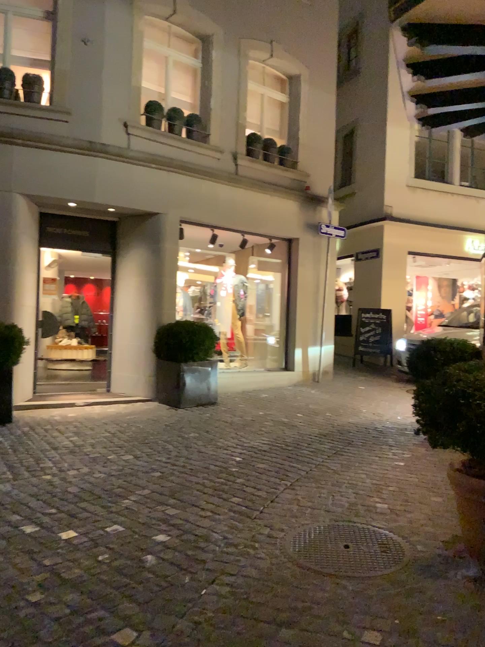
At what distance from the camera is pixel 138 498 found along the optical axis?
3605 mm

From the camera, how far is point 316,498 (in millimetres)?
3670

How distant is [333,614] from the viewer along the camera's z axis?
2293 millimetres

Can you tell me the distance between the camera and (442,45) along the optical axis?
11.2 feet

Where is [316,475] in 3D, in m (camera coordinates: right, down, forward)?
(0.57, 1.23, 4.15)

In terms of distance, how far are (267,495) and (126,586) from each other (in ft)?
4.60

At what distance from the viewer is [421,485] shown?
393cm

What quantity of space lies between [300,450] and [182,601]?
2573 millimetres

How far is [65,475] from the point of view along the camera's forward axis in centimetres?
401

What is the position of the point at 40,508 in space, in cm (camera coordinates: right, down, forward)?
(-127, 121, 338)

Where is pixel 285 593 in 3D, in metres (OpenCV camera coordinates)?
(0.20, 1.27, 2.46)

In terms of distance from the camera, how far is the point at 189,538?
3.01 meters

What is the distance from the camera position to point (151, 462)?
14.4ft

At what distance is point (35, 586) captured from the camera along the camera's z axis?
97.3 inches

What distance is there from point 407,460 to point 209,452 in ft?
5.54
